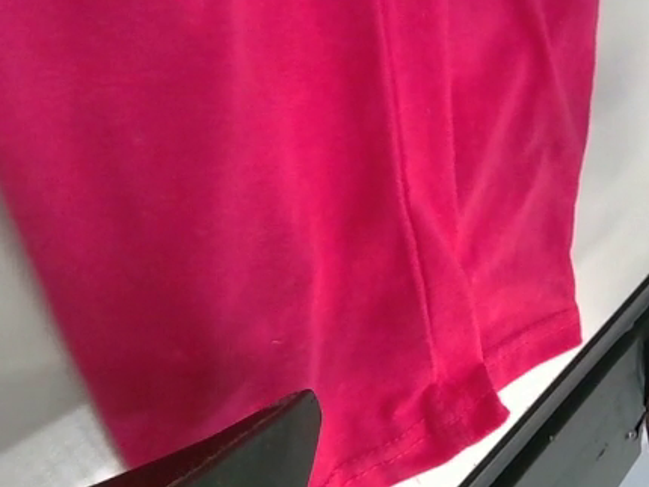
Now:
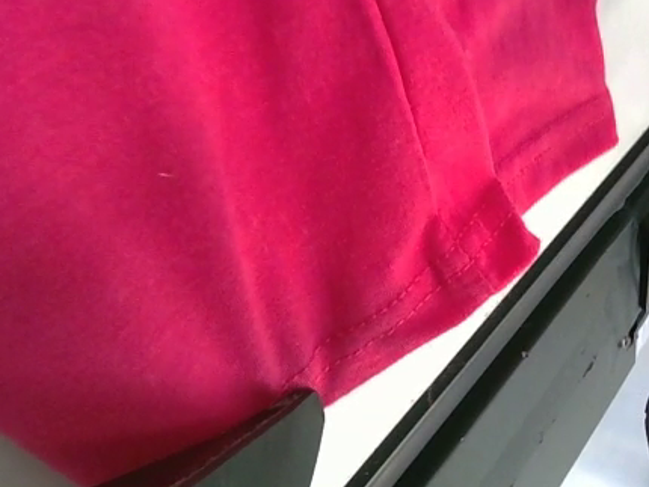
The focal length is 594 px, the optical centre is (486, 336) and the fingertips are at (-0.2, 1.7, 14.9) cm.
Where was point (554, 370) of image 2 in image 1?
[573, 453]
